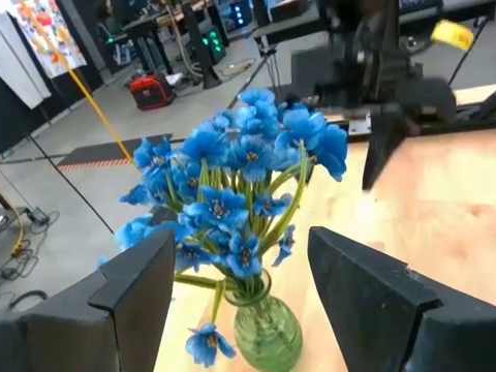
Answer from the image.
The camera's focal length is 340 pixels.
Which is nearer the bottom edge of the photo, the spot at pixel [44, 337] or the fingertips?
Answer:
The spot at pixel [44, 337].
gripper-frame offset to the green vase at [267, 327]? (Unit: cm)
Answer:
Right 4.6 centimetres, then down 19.5 centimetres, then forward 17.8 centimetres.
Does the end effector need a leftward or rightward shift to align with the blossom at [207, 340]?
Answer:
Left.
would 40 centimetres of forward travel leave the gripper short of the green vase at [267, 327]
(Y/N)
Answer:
N.
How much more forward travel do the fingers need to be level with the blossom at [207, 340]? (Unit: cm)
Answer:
5.3 centimetres.
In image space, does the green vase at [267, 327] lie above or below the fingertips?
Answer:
Below.
